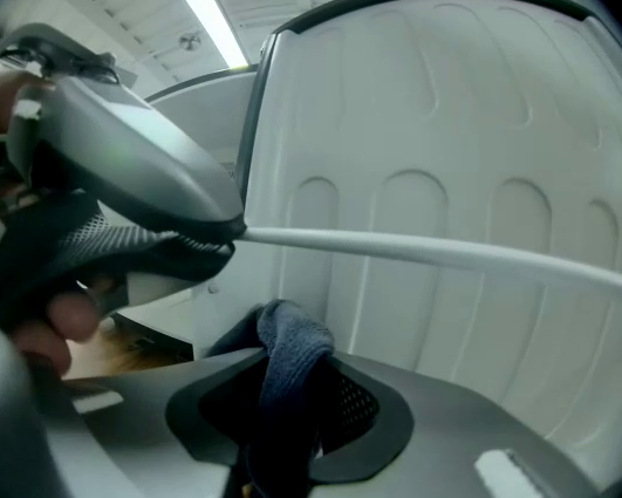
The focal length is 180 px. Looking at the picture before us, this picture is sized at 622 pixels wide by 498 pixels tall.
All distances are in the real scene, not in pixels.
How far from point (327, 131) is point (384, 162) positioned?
5.0cm

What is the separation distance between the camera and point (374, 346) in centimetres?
9.4

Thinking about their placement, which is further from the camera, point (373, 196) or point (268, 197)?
point (268, 197)

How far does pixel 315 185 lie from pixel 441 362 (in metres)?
0.13

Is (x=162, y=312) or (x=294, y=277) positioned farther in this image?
(x=162, y=312)

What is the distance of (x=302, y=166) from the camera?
126mm

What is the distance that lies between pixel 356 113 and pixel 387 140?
0.105 ft

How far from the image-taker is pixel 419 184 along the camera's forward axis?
8.7 centimetres

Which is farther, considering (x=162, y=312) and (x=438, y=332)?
(x=162, y=312)

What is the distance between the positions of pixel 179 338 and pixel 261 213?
0.797 feet

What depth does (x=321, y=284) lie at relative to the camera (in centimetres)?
11.4

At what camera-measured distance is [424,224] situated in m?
0.09

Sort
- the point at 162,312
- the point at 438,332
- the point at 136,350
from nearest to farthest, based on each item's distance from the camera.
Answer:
1. the point at 438,332
2. the point at 136,350
3. the point at 162,312

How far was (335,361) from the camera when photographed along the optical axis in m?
0.08

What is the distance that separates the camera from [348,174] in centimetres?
10.8

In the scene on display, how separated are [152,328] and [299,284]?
288mm

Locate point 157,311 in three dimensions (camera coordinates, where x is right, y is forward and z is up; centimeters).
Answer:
(-29.7, 25.8, -11.8)

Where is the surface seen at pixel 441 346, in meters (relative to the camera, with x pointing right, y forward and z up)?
(0.070, 0.075, -0.049)

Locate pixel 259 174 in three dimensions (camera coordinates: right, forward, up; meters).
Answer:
(-0.038, 0.126, 0.057)

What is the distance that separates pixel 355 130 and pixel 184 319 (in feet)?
1.17

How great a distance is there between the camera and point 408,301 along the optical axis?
0.286 ft

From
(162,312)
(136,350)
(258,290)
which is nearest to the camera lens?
(258,290)

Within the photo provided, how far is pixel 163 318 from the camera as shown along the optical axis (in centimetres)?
24.1
